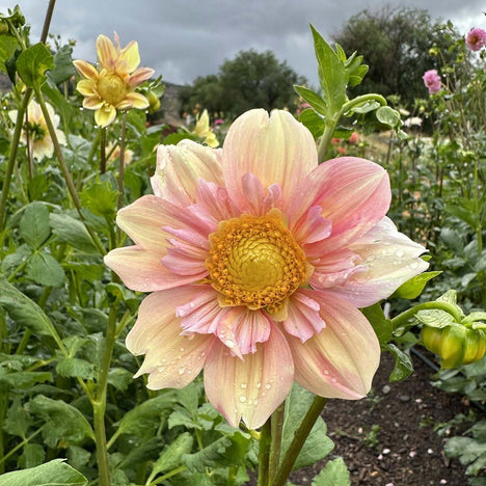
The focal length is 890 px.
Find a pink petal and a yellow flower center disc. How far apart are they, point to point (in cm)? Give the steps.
Pink petal: at (338, 352), depth ≈ 27.8 cm
Yellow flower center disc: at (255, 262), depth ≈ 28.0 cm
Gap across the image ≈ 3.8 cm
Depth gap = 28.0 − 27.8 = 0.2 cm
Straight-line distance = √(gap across the image² + depth gap²) = √(3.8² + 0.2²) = 3.8 cm
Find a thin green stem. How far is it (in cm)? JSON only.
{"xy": [65, 171], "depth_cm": 45.1}
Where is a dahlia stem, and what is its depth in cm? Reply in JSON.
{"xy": [295, 448], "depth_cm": 31.8}
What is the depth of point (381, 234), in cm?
28.1
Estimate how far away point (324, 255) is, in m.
0.28
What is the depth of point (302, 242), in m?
0.28
